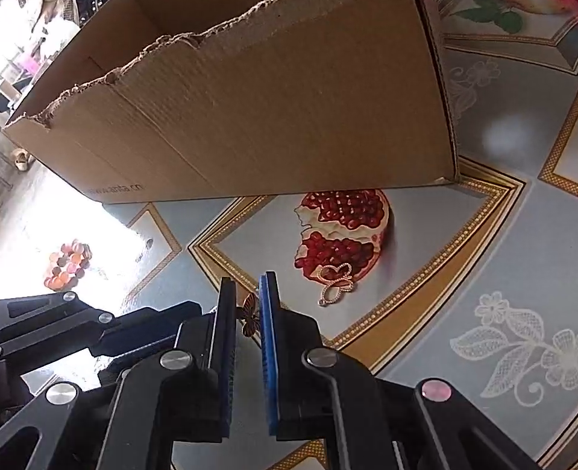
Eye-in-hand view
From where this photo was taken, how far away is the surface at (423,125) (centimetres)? 13.7
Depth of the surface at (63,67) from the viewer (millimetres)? 263
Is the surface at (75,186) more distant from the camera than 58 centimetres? no
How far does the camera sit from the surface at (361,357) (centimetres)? 15.0
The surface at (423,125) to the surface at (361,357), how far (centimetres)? 9.8
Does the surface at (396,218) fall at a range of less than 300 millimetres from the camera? yes
